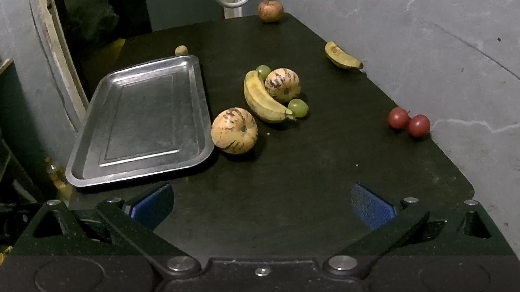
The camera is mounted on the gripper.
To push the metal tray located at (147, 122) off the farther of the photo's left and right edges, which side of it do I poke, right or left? left
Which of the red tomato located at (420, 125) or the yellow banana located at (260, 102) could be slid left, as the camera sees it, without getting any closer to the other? the yellow banana
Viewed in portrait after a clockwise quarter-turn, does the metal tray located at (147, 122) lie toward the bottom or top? top
